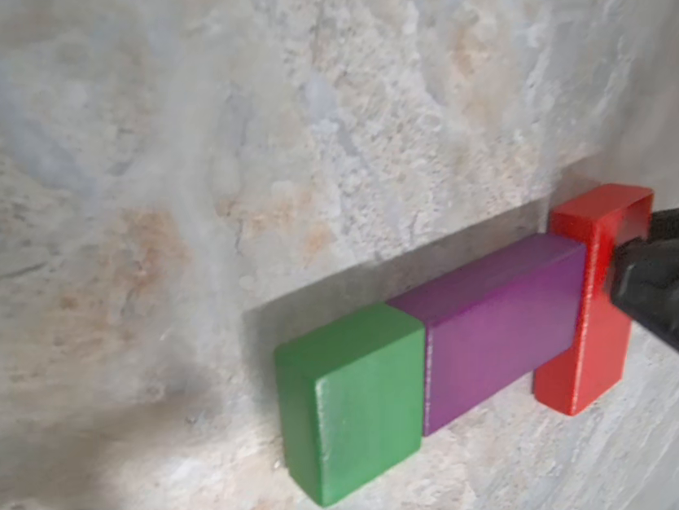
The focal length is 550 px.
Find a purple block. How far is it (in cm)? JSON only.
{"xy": [498, 312], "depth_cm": 12.4}
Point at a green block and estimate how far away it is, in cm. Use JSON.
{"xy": [352, 370], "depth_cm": 10.3}
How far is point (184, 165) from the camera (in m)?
0.085
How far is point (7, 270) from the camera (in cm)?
7.5
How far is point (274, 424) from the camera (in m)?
0.114
